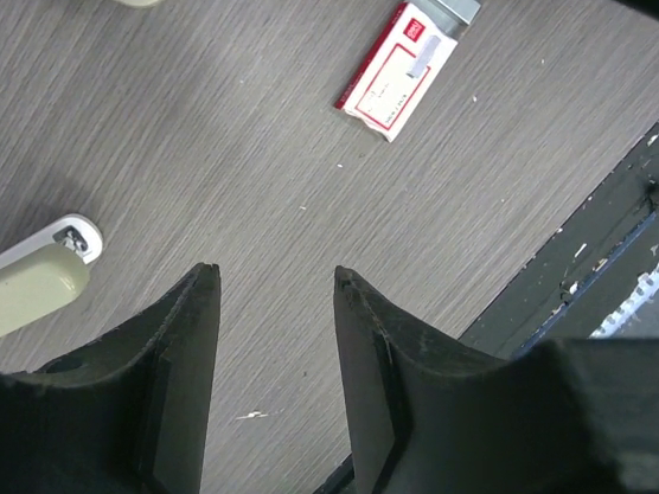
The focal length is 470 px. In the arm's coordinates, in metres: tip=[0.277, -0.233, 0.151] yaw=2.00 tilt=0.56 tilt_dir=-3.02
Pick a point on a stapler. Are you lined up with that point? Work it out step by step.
Stapler: pixel (6, 301)
Spot straight below the gripper: (233, 171)
Offset right in the picture ≈ -0.115 m
Offset up in the picture ≈ -0.047 m
Picture right, in the arm's axes = (cos(yaw), sin(yaw)) = (cos(2.00), sin(2.00)) = (-0.416, 0.909)
Picture up, in the arm's axes = (-sin(yaw), cos(yaw)) = (-0.909, -0.416)
Move = offset right × picture right + offset up × picture up = -0.115 × (-0.416, 0.909) + (-0.047) × (-0.909, -0.416) = (0.091, -0.085) m
New position = tip + move = (0.277, -0.233) + (0.091, -0.085) = (0.368, -0.318) m
Length of the move = √(0.091² + (-0.085)²) = 0.125 m
Lined up (within 0.02 m)? 0.125 ≥ 0.02, so no
